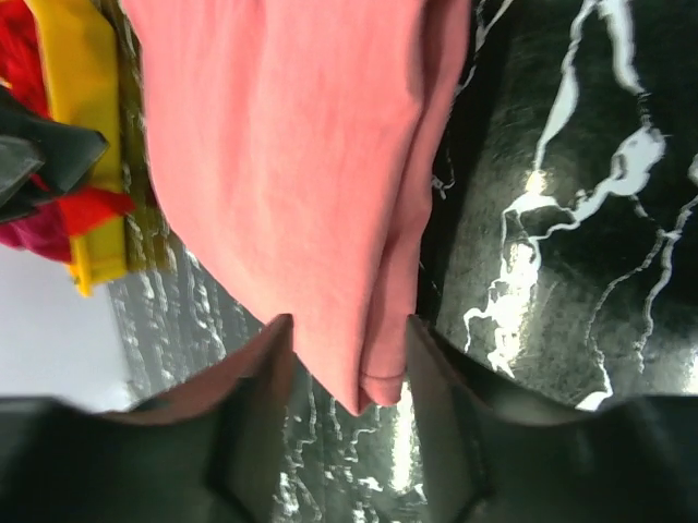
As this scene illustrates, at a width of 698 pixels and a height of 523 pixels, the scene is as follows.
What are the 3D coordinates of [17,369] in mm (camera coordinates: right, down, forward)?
(-583, 181, 734)

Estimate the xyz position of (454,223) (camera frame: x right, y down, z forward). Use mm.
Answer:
(43, -18, 183)

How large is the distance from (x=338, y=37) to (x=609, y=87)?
91mm

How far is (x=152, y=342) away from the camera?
622 mm

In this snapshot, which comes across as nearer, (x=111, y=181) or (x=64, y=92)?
(x=64, y=92)

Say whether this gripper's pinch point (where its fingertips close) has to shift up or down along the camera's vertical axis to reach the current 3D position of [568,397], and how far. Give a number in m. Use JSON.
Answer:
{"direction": "down", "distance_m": 0.032}

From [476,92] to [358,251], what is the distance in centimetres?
7.7

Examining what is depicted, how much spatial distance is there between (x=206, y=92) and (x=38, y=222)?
1.170 ft

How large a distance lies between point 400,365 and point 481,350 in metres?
0.042

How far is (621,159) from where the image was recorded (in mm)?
131

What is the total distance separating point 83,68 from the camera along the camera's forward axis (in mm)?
389

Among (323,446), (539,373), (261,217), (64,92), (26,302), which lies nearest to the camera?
(539,373)

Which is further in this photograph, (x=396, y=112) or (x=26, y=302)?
(x=26, y=302)

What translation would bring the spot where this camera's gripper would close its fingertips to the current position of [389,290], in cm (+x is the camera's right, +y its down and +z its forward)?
(1.8, -0.9, 4.1)

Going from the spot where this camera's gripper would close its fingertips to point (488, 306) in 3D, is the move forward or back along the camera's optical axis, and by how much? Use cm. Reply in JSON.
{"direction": "forward", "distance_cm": 3.3}

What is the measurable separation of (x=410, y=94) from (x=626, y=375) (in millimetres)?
123

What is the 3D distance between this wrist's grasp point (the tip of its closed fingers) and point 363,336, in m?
0.051

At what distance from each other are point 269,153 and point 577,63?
12.7 cm

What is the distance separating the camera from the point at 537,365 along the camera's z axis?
0.567 ft

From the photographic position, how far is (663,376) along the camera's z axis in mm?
139

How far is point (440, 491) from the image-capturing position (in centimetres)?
9.4

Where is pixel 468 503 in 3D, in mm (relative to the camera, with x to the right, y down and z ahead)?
(20, 40, 72)

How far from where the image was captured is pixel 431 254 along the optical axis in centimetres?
19.7

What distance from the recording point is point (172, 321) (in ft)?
1.705

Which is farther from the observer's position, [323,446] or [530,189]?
[323,446]

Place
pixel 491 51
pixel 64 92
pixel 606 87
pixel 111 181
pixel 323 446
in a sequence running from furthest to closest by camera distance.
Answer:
pixel 111 181 → pixel 64 92 → pixel 323 446 → pixel 491 51 → pixel 606 87

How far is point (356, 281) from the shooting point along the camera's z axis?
188 mm
